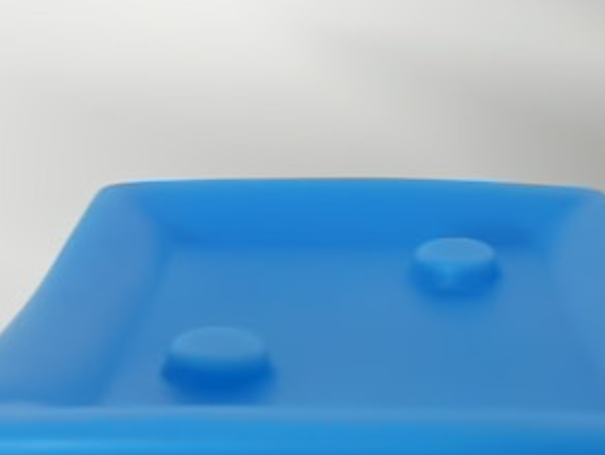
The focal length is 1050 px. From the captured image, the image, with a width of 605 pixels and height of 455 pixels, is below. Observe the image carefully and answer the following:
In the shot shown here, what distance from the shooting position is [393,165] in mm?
224

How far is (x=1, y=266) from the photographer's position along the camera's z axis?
237 mm

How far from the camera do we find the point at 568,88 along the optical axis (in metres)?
0.217

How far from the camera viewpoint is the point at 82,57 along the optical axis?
0.726 ft

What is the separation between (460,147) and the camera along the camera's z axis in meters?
0.222

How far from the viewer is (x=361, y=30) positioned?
0.707 ft

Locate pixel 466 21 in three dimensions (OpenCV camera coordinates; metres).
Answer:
(0.034, -0.042, 0.214)

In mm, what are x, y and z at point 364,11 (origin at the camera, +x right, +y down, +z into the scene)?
(13, -44, 215)

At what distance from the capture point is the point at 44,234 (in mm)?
234

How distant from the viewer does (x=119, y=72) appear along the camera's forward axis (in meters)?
0.222

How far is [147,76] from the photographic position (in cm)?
22.2

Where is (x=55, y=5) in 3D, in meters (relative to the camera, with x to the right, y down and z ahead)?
(-0.050, -0.046, 0.218)
